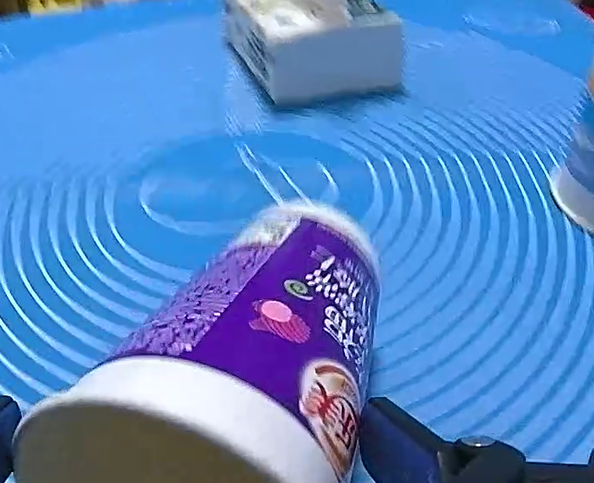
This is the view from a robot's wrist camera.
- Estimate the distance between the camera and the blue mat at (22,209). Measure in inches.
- 12.0 inches
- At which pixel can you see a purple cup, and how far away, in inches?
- (236,380), 4.6 inches
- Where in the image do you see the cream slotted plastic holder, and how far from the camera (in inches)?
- Can't see any cream slotted plastic holder
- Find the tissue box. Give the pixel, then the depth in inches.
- (312,39), 14.2 inches
